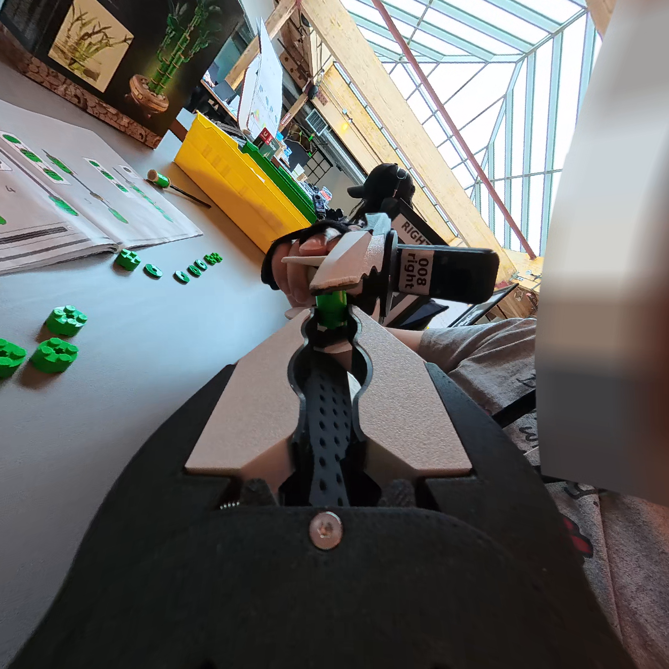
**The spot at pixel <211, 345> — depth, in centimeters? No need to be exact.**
26 cm from the camera.

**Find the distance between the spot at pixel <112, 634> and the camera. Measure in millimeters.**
The spot at pixel <112, 634> sits about 40 mm away.

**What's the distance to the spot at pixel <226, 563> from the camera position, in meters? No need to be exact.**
0.05 m, roughly.

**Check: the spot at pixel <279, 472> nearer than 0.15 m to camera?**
Yes.

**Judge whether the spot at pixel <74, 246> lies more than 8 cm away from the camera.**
Yes.

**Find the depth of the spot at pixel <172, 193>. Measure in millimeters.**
It's about 440 mm away.

